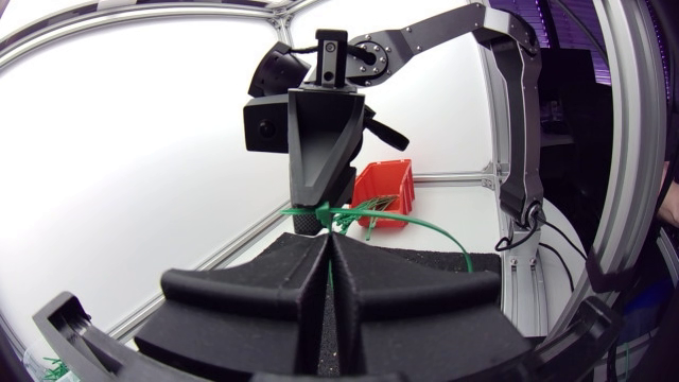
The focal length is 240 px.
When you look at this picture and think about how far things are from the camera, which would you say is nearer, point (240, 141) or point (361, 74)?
Point (361, 74).
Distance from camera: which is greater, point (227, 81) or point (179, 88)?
Point (227, 81).
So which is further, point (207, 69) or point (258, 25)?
Point (258, 25).
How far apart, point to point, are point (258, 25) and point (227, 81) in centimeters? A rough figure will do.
29cm.
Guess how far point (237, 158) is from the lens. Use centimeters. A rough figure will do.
73cm.
